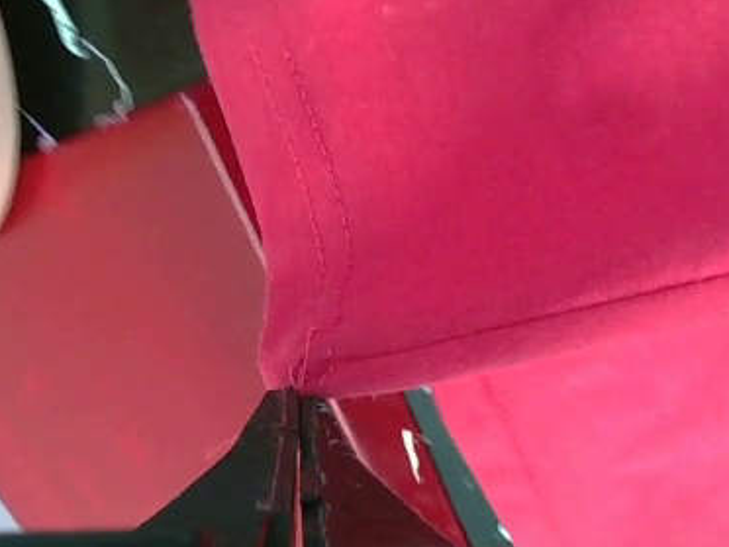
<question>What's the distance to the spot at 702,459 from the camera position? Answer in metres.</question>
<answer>0.188</answer>
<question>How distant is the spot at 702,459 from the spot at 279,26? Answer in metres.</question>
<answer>0.141</answer>
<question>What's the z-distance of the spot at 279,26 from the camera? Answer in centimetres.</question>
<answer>15.9</answer>
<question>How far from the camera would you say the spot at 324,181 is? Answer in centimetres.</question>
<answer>16.3</answer>
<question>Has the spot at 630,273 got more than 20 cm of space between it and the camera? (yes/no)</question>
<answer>No</answer>
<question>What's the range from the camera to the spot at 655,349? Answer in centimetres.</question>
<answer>18.0</answer>
